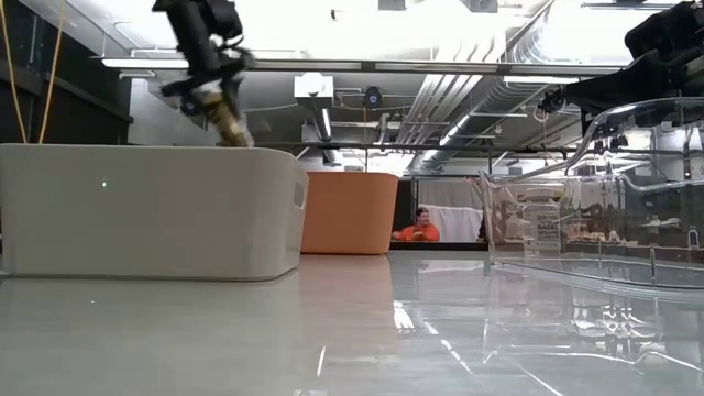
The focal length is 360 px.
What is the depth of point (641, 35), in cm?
38.1
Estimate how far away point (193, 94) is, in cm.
64.0
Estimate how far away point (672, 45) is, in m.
0.354
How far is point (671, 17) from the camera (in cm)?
35.3
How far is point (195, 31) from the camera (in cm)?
60.6
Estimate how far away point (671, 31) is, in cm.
35.2
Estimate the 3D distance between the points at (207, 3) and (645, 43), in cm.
64.8
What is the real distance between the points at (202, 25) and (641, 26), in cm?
62.2
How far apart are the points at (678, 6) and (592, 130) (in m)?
0.148
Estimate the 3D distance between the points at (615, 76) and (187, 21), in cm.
61.3
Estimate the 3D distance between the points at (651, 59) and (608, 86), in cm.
3.8
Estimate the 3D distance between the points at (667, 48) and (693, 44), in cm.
1.9
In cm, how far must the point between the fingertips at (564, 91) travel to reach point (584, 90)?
1.7
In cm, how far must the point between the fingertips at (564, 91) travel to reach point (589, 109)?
3.4
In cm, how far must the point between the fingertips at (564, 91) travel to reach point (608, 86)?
3.8
